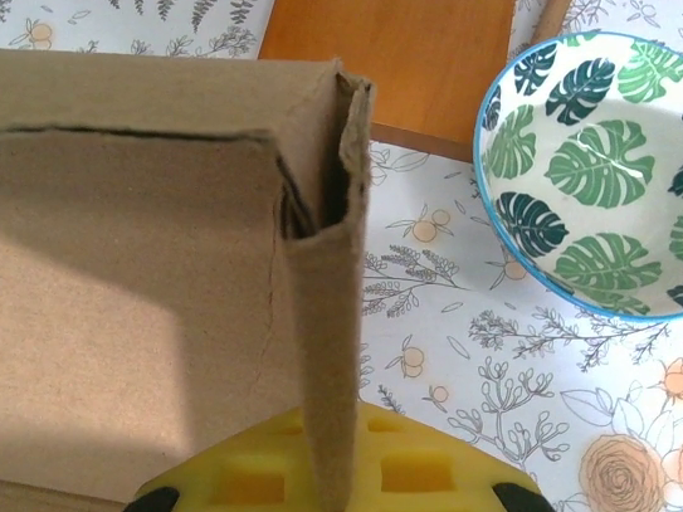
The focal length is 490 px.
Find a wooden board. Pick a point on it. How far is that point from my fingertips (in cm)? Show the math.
Where the fingertips would meet: pixel (334, 432), depth ≈ 9.3 cm
Wooden board: pixel (427, 32), depth ≈ 24.5 cm
Ahead = object depth − fingertip depth = 24.5 − 9.3 = 15.2 cm
Right of the fingertips ≈ 4.8 cm
Down from the fingertips ≈ -14.2 cm
Distance = √(ahead² + right² + down²) = √(15.2² + 4.8² + (-14.2)²) = 21.3 cm
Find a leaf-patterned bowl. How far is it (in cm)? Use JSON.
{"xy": [599, 154], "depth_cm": 24.1}
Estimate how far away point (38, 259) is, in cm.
11.1
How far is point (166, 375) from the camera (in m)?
0.127
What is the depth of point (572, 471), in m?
0.218
